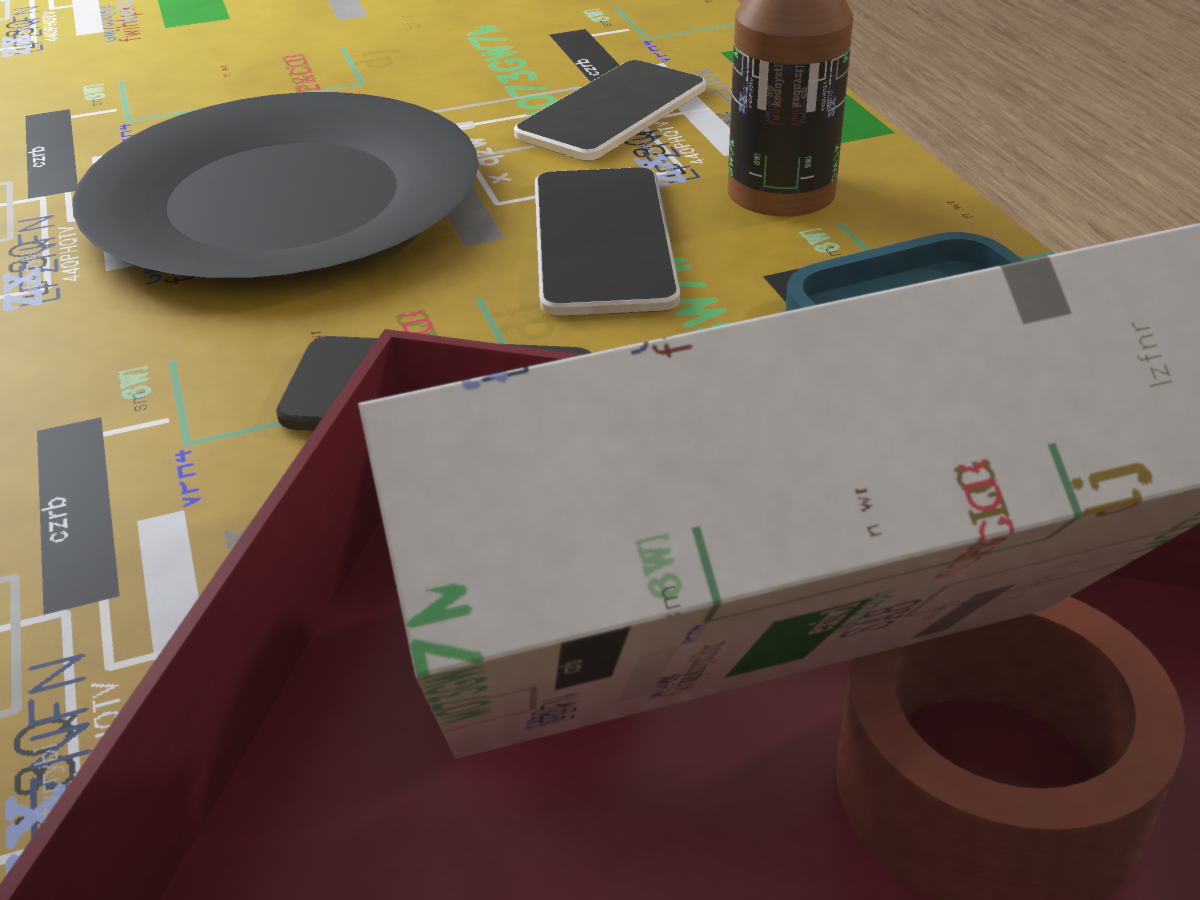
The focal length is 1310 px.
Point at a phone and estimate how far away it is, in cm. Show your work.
Position in the image: (603, 243)
Opposite edges: (537, 244), (669, 238)
Apparent size = sqrt((669 - 537)**2 + (244 - 238)**2) = 132 px
True size ~ 7.5 cm
Distance from the camera = focal length * true size / apparent size = 1310 * 7.5 / 132 = 74.4 cm
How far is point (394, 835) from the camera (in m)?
0.446
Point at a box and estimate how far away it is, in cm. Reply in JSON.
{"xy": [788, 487], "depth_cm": 28.7}
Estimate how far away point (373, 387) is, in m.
0.543
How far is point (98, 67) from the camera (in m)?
0.980
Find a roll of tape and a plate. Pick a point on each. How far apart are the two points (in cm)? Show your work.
Roll of tape: pixel (989, 821), depth ~ 38.9 cm
Plate: pixel (275, 184), depth ~ 81.8 cm
Gap in the image plane ~ 42.0 cm
Depth gap = 81.8 - 38.9 = 42.9 cm
Straight-line distance = sqrt(gap in the image plane**2 + depth gap**2) = sqrt(42.0**2 + 42.9**2) = 60.0 cm
